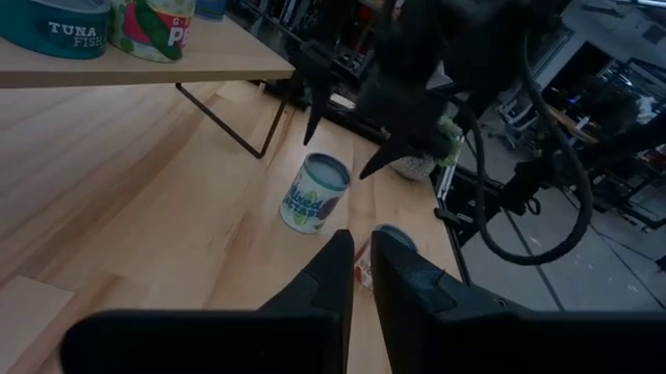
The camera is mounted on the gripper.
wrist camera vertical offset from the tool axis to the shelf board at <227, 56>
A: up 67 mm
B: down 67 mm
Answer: A
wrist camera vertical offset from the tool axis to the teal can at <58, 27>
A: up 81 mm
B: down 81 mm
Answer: A
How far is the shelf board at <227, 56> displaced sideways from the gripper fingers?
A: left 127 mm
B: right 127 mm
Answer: A
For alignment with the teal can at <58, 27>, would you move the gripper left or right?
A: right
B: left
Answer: B
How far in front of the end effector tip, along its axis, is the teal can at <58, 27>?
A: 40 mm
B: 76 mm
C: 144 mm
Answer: C
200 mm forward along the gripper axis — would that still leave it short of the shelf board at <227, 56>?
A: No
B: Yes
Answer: B
